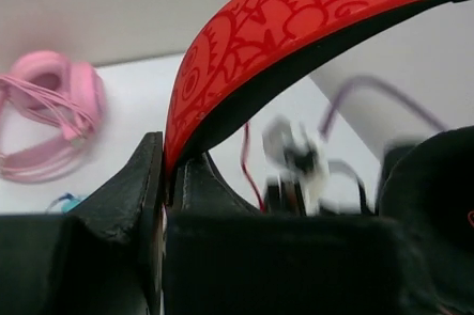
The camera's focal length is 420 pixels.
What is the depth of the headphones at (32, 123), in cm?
62.1
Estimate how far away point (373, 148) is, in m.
0.844
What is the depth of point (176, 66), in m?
0.854
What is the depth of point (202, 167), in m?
0.111
